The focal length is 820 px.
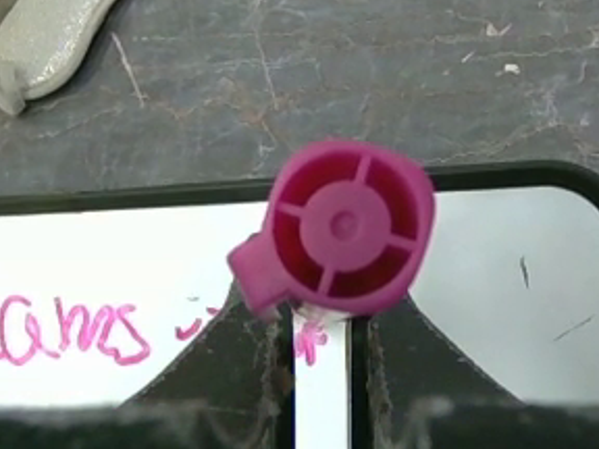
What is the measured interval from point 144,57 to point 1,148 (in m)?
0.108

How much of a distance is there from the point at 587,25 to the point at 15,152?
337 mm

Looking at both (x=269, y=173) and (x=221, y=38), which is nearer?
(x=269, y=173)

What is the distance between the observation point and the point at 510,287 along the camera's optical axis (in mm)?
194

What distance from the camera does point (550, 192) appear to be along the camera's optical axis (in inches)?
7.19

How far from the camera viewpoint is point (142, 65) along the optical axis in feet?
1.581

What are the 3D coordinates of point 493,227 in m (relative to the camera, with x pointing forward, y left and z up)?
(0.191, -0.046, -0.001)

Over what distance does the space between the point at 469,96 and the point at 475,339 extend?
0.202 m

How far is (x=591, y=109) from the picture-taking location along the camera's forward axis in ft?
1.145

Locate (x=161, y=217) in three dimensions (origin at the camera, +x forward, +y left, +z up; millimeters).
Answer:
(229, 38, 2)

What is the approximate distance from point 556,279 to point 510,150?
17.9 cm

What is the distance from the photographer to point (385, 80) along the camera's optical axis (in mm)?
403

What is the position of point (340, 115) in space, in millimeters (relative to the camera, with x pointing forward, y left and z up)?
(406, -21, 55)

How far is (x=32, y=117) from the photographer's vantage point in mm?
506

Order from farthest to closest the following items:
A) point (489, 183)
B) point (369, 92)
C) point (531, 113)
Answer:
point (369, 92)
point (531, 113)
point (489, 183)

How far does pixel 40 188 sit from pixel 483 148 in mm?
260

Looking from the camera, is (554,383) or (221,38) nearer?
(554,383)

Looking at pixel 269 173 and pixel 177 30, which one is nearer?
pixel 269 173

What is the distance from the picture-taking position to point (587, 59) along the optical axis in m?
0.359

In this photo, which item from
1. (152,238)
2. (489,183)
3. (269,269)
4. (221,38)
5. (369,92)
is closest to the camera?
(269,269)

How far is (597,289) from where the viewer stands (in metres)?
0.186

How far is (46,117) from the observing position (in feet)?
1.641

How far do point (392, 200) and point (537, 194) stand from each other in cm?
11.1
